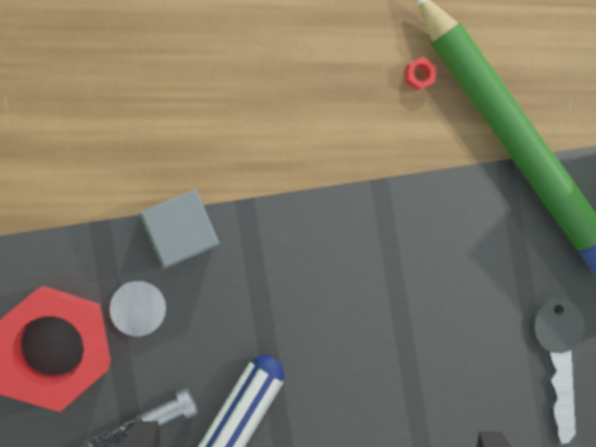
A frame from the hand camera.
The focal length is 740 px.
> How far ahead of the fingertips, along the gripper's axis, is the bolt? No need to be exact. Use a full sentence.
Looking down the gripper's axis, the fingertips are behind the bolt by 6 cm.
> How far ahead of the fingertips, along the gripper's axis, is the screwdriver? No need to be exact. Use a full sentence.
Looking down the gripper's axis, the fingertips are behind the screwdriver by 5 cm.
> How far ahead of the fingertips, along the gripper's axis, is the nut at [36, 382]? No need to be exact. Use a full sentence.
Looking down the gripper's axis, the fingertips are behind the nut at [36, 382] by 5 cm.
